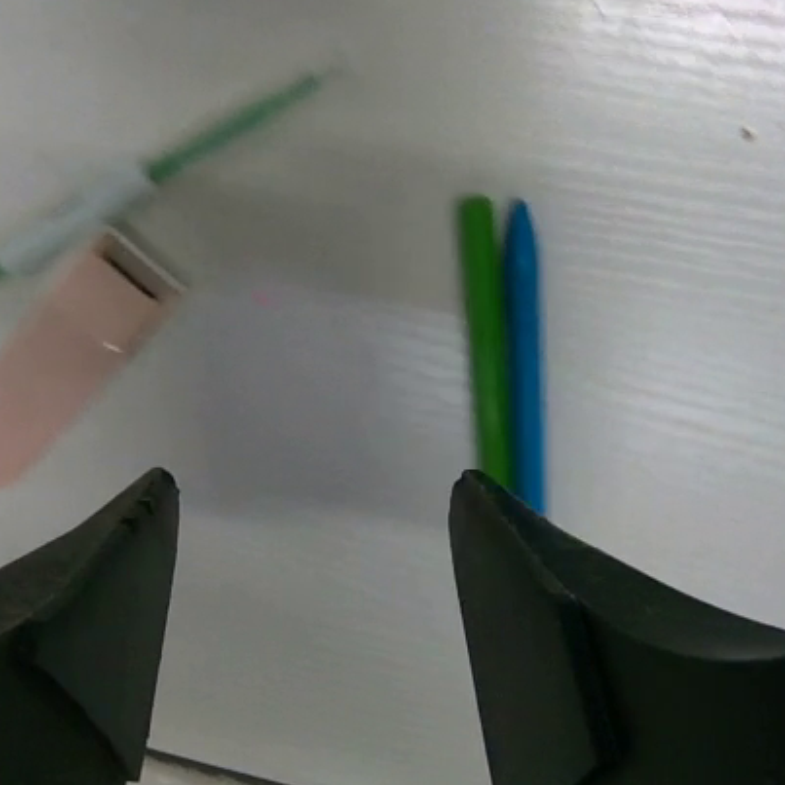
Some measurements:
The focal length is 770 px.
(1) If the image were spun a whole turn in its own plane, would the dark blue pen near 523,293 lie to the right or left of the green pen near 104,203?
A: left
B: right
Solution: B
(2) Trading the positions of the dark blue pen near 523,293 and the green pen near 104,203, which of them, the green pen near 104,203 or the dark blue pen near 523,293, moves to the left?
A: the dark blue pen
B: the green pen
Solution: A
